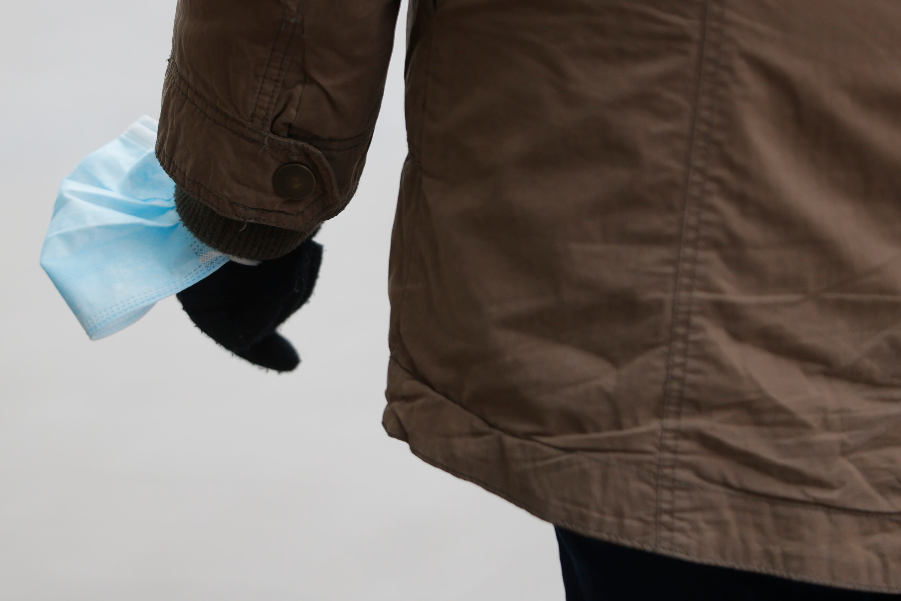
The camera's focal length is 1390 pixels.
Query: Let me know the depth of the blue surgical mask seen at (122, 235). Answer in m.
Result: 1.017
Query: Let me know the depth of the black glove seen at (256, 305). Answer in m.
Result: 1.008
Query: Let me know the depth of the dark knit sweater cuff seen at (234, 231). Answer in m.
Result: 0.953
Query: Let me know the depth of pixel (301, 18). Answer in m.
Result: 0.861
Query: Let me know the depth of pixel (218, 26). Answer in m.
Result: 0.884
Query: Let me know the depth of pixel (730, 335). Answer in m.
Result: 0.816
